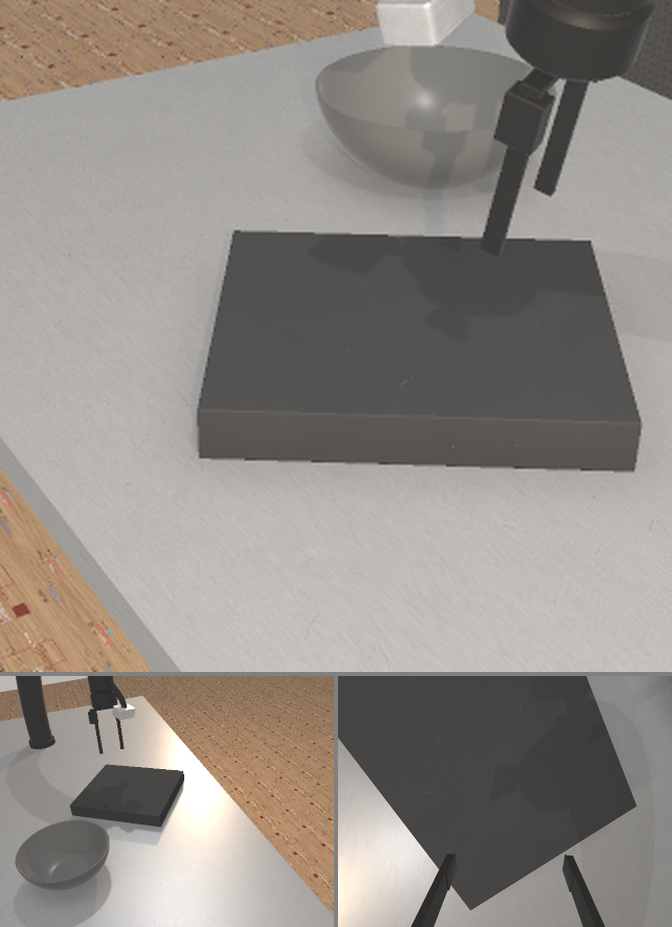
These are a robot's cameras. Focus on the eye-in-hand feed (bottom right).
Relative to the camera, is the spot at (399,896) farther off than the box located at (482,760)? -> Yes
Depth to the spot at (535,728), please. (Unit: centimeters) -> Maybe 18.1cm.
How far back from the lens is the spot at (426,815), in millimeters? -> Roughly 180mm from the viewpoint.
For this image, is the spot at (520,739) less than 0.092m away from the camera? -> No
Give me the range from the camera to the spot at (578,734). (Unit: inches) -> Roughly 7.4in from the viewpoint.
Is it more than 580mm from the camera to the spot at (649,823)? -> No
